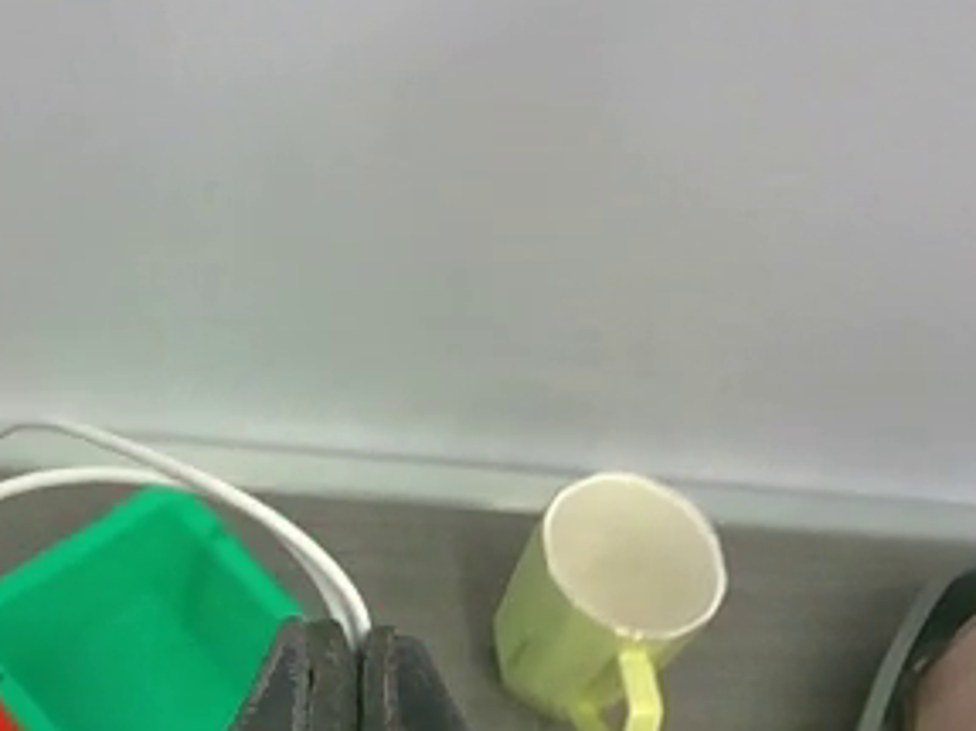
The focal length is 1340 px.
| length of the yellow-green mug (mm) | 115 |
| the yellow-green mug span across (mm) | 82 |
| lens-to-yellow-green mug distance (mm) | 614 |
